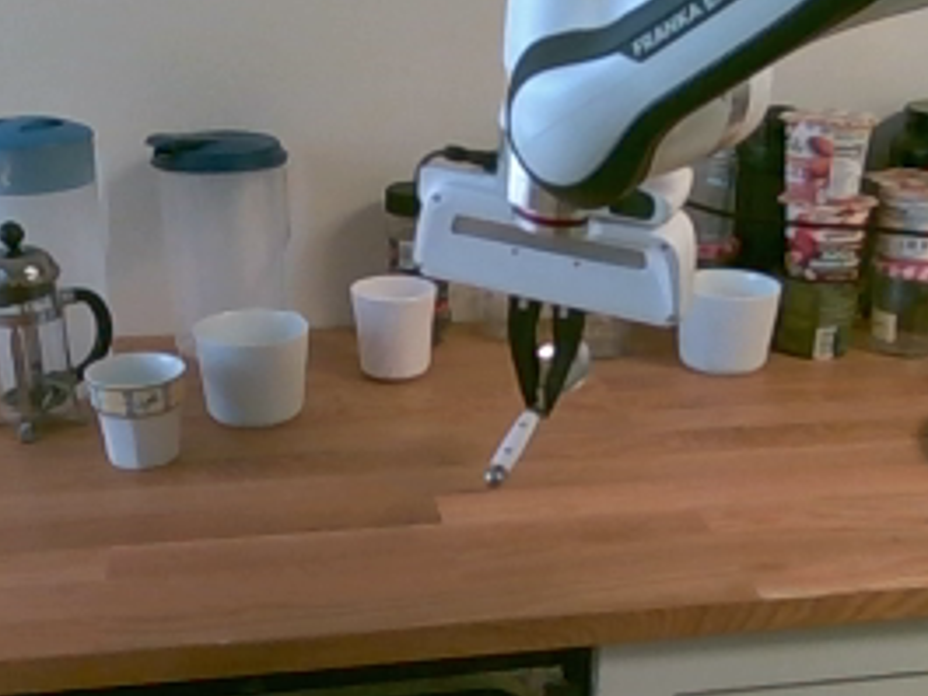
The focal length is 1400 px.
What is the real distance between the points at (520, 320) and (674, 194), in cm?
15.1
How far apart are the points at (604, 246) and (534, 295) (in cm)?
6.4
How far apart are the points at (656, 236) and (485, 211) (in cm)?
12.1
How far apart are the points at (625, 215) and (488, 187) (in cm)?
10.6
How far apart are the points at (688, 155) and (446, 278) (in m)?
0.242
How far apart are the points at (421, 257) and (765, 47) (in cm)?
35.6
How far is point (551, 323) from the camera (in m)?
0.994
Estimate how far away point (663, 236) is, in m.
0.912
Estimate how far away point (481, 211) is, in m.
0.959
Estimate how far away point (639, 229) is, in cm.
91.4
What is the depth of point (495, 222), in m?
0.963
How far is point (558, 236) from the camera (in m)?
0.951
